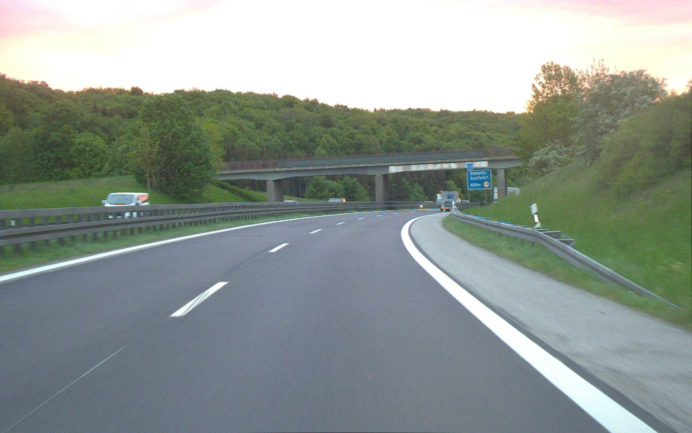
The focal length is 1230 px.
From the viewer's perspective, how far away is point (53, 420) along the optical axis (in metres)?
8.34

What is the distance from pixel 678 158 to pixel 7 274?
91.3 ft

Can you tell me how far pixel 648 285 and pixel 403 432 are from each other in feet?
36.9

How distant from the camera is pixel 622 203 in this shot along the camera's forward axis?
44458mm

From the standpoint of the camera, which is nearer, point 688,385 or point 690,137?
point 688,385

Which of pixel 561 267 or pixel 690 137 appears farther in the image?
pixel 690 137

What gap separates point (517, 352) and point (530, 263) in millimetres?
15292

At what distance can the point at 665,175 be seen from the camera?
4241cm

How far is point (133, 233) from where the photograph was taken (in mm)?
39555

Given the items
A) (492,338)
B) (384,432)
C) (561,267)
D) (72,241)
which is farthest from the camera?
(72,241)

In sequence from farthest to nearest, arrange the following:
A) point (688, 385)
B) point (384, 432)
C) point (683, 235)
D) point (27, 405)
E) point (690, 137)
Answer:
point (690, 137)
point (683, 235)
point (688, 385)
point (27, 405)
point (384, 432)

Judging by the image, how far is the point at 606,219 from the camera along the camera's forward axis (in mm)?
39718

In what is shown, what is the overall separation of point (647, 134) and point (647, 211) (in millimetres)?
9919

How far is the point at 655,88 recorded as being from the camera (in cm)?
7113

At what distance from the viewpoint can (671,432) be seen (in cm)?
805

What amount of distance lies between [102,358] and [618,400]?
4.84m

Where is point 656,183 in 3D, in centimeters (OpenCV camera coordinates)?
(1071, -99, 4236)

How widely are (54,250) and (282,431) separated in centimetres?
2172

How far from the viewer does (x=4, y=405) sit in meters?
8.93

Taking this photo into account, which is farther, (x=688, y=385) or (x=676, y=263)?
(x=676, y=263)

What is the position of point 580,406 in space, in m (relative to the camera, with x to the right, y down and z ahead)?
(1.76, 1.43, 9.17)

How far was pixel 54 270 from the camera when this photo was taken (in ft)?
78.6

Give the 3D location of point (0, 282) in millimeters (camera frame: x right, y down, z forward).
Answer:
(-5679, 1160, 20444)
